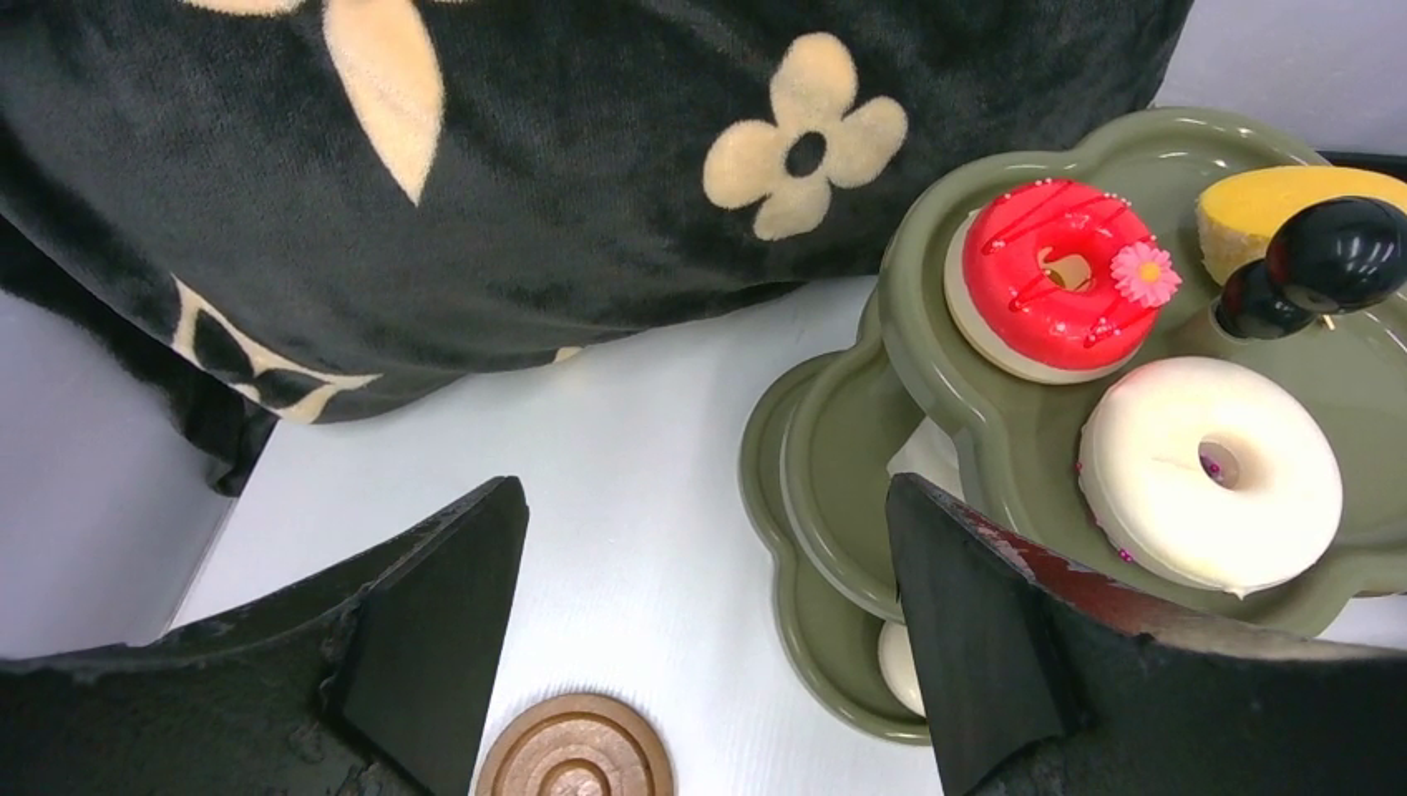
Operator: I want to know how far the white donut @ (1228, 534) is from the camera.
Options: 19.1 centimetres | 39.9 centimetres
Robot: 19.1 centimetres
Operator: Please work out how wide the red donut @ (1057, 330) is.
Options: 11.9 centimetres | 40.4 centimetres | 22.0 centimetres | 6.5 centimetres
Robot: 6.5 centimetres
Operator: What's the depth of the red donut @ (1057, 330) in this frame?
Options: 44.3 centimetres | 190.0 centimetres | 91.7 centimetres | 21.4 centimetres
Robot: 21.4 centimetres
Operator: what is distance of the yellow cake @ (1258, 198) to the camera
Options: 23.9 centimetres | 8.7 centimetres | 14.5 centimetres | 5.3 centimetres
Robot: 23.9 centimetres
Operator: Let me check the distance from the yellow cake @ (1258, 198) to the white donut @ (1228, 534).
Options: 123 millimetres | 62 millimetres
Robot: 123 millimetres
